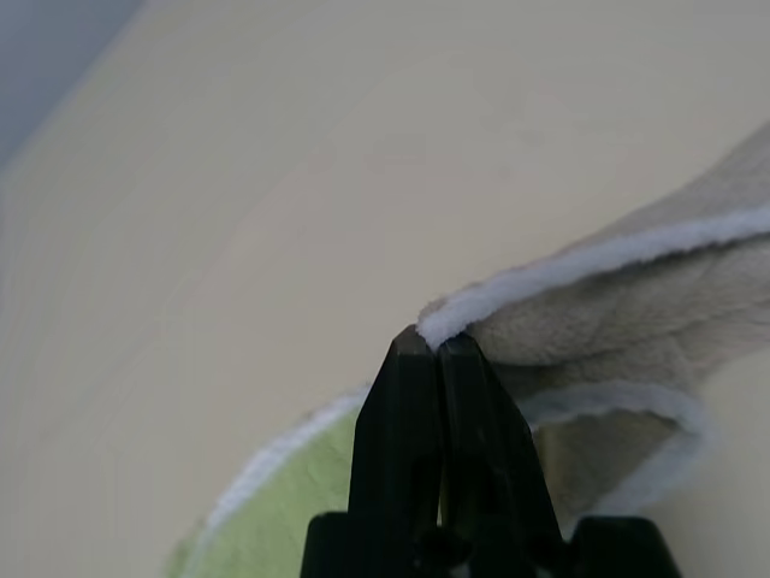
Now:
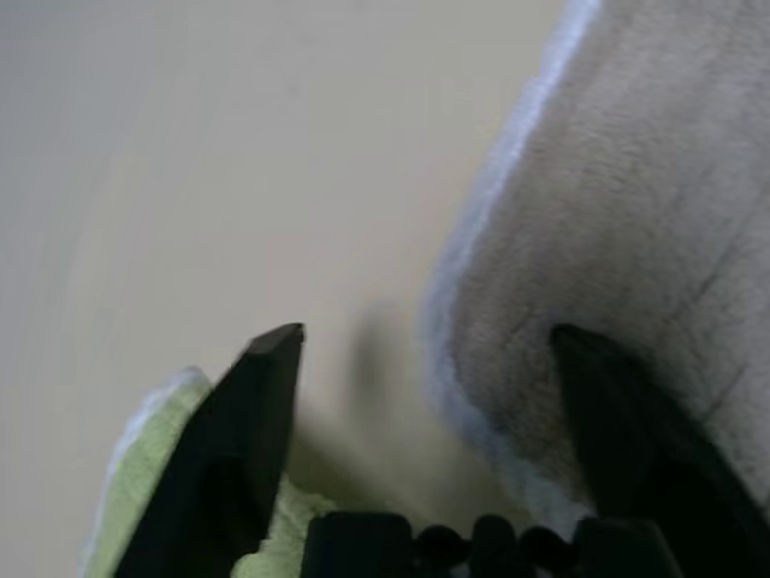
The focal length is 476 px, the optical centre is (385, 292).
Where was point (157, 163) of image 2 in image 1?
[335, 167]
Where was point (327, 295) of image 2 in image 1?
hidden
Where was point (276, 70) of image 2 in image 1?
[473, 138]
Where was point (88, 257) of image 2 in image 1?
[243, 220]
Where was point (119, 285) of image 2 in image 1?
[269, 256]
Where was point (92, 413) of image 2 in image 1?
[214, 352]
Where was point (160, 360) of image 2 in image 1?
[296, 334]
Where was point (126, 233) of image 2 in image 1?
[289, 215]
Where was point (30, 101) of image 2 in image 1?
[216, 62]
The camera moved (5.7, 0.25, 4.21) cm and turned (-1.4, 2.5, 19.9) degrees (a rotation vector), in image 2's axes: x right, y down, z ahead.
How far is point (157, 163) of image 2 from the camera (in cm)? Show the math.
Same point in image 1: (335, 167)
Lens distortion: small
Corrected for the turn = (335, 167) rotated by (1.4, -2.5, -19.9) degrees = (272, 182)
Disparity in x = 272 - 157 = 115 px
Pixels from centre = 272 - 385 = -113 px
Depth = (focal length * move right - pixels from centre * move ahead) / disparity = (476 * 5.7 - (-113) * 4.21) / 115 = (2713.2 - (-475.73)) / 115 = 3188.93 / 115 = 27.7 cm
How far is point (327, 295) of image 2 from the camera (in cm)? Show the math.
Same point in image 1: hidden, so can't triangulate
Depth by eye ≈ 17.8 cm
